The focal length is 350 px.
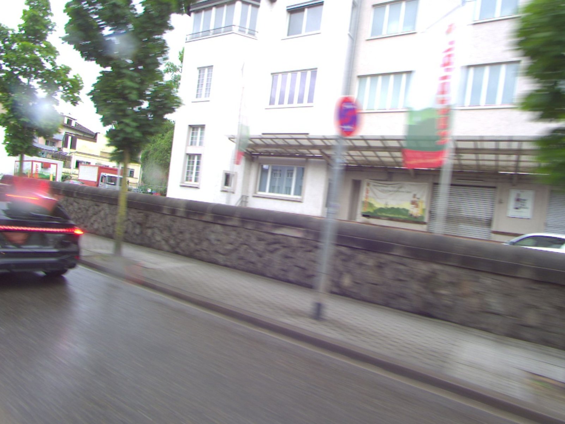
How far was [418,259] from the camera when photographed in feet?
20.0

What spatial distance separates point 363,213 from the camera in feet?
65.8

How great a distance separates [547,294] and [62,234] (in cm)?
737

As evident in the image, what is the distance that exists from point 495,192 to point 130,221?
1645cm

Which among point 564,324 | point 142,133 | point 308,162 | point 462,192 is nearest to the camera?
point 564,324

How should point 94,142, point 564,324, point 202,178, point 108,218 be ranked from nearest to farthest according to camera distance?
point 564,324
point 108,218
point 202,178
point 94,142

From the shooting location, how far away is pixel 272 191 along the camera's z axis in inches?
886

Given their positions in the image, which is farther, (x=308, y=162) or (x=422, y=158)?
(x=308, y=162)

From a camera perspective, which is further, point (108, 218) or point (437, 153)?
point (108, 218)

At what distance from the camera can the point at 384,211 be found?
1936 centimetres

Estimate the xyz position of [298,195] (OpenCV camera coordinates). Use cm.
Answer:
(99, -95, 2150)

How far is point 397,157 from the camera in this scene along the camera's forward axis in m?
17.4

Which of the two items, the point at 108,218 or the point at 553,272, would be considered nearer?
the point at 553,272

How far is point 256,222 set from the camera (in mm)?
8218

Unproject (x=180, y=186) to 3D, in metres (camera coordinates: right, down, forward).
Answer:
(-6.74, -1.63, 23.45)

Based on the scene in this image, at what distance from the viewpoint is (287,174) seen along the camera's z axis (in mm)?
22026

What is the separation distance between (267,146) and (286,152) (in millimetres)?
1158

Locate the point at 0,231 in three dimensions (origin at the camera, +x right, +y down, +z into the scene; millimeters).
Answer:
(-3788, 253, 4817)

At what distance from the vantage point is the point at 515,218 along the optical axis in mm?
15998

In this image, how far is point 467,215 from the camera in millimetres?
17513

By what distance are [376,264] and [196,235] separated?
4917 mm

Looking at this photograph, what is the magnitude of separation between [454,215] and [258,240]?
13.6m

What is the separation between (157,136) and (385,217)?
1411cm
